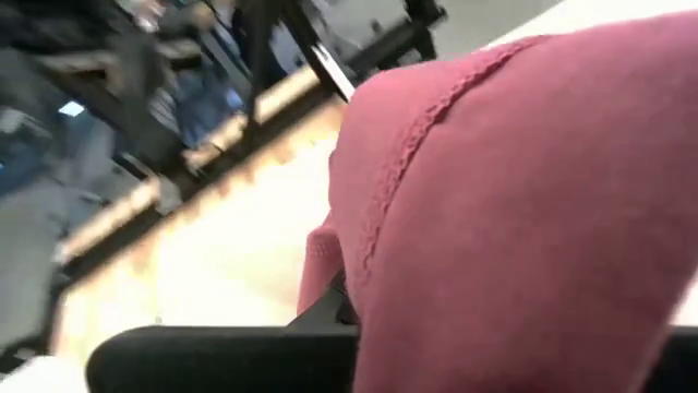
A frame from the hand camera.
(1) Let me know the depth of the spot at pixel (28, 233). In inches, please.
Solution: Roughly 114.4 in from the viewpoint.
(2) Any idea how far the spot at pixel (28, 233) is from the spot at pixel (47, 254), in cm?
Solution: About 56.8 cm.
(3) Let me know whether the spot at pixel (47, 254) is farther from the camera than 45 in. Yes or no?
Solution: Yes.
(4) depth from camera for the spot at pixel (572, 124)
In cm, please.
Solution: Approximately 4.6 cm.
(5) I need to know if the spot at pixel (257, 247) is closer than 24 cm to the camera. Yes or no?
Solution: No.
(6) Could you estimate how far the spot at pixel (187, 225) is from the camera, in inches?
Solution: 27.1 in from the camera.
